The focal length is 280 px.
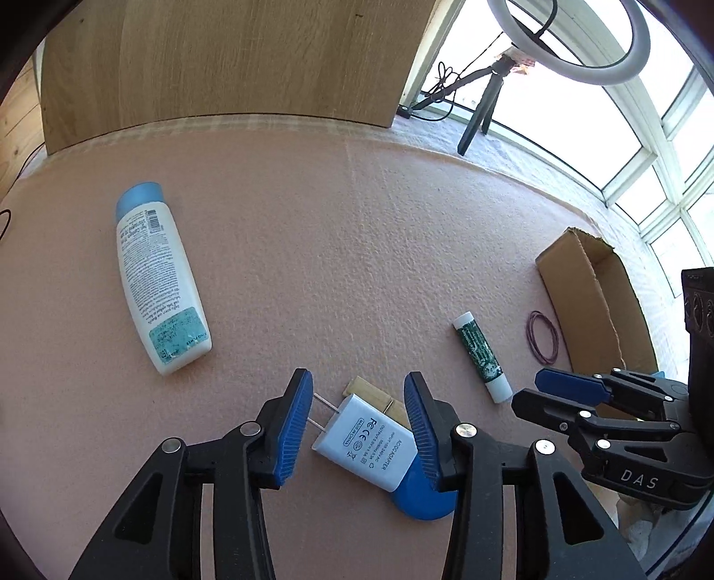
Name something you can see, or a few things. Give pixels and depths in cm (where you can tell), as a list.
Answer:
- wooden panel (232,58)
- blue round disc (422,498): 12.1 cm
- white power adapter (368,444): 12.1 cm
- wooden clothespin (379,399): 14.6 cm
- blue cap (140,198): 13.8 cm

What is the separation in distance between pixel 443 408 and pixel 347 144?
0.282 meters

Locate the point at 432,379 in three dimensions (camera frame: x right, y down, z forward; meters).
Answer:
(0.048, 0.050, 0.172)

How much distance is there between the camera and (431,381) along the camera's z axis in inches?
6.73

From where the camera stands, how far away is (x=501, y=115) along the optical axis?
0.455 metres

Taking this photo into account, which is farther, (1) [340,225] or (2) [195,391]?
(1) [340,225]

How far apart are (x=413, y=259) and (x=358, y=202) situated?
0.070 metres

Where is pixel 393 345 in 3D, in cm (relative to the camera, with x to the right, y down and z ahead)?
(2.3, 2.7, 17.5)

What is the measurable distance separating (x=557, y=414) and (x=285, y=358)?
0.157 m

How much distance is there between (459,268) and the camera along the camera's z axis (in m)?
0.225

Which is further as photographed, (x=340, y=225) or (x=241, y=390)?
(x=340, y=225)

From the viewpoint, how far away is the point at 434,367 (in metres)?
0.176

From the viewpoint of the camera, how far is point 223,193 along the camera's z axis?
0.637 feet

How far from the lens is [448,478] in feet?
0.203

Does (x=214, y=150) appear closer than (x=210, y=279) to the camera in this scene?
No

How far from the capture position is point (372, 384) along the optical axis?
0.527ft

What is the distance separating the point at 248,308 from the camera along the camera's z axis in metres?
0.159

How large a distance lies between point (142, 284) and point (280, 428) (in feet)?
0.386
